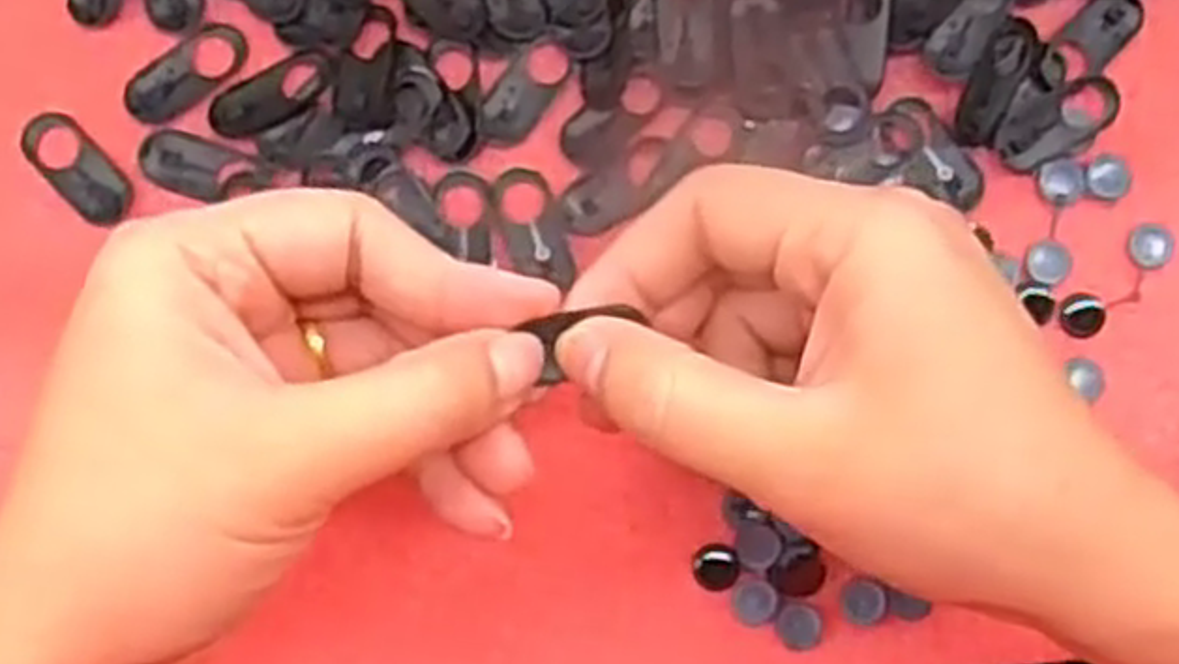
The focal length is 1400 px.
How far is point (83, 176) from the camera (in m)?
0.334
